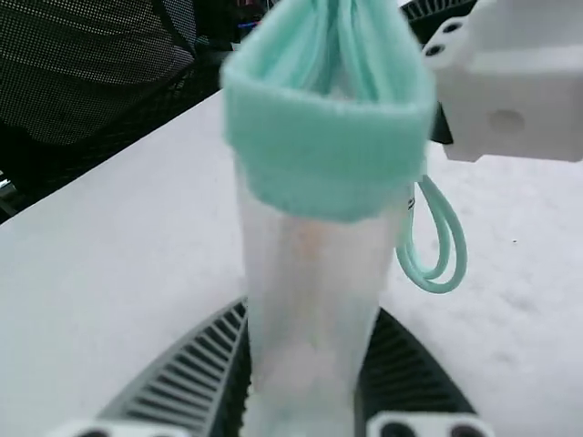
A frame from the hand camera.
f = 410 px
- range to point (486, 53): 10 cm.
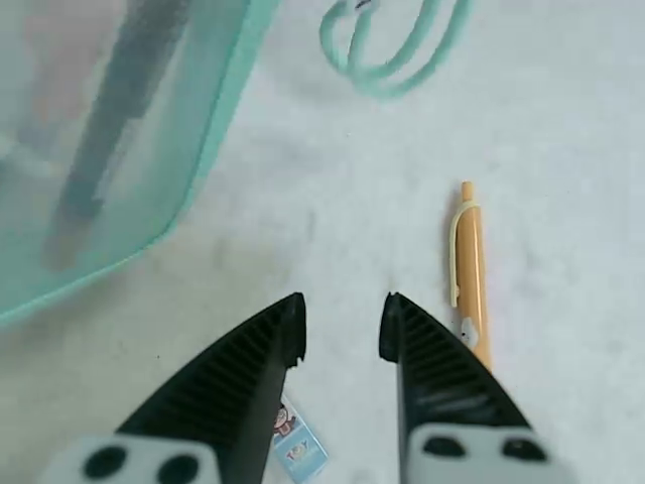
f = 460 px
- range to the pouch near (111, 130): 24 cm.
